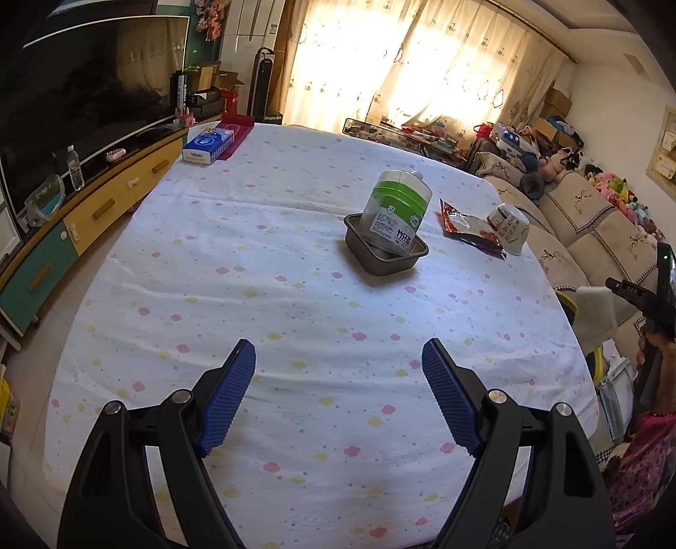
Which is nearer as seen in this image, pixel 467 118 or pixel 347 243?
pixel 347 243

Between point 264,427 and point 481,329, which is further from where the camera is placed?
point 481,329

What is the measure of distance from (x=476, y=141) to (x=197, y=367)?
2.873 m

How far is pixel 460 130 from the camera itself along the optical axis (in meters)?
2.239

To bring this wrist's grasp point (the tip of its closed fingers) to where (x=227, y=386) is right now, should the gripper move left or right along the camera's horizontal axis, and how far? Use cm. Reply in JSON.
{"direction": "left", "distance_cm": 3.8}

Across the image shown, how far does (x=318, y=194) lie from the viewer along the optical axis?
0.308m

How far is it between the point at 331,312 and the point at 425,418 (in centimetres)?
10.6

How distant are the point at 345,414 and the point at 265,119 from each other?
275.8cm

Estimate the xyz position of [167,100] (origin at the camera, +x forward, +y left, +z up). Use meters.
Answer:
(1.243, 1.222, 1.290)

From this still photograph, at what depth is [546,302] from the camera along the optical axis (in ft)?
0.940

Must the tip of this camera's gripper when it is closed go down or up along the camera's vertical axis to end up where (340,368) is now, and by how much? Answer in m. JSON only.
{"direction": "down", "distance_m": 0.026}

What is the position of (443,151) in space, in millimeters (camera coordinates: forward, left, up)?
(2186, -1060, 1252)

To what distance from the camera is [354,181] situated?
0.356 m

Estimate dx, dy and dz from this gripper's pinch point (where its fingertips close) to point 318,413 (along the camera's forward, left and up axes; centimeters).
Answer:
(1.3, 1.0, -4.8)

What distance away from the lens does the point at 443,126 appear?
2257 mm

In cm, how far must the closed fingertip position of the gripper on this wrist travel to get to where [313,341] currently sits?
5.0

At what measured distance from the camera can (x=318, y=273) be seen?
220 millimetres

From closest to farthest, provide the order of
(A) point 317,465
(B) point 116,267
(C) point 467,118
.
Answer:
(A) point 317,465 < (B) point 116,267 < (C) point 467,118

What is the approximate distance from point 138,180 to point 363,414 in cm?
159.7

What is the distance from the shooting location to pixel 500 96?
1.825 metres

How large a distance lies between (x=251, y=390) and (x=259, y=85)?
247.0 centimetres

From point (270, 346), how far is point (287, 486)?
93mm

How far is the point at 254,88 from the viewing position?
1759 millimetres

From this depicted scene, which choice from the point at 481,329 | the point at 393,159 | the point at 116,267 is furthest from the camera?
the point at 393,159

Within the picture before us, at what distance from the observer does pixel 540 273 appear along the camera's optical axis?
33.5 centimetres

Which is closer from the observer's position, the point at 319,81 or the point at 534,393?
the point at 534,393

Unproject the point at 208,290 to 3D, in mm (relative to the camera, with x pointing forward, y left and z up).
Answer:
(183, 98, -9)
